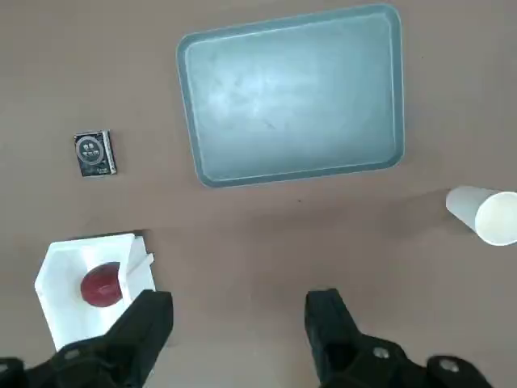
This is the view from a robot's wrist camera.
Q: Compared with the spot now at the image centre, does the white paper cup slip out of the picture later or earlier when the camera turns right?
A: Later
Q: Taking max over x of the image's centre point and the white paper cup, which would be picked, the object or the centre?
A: The object
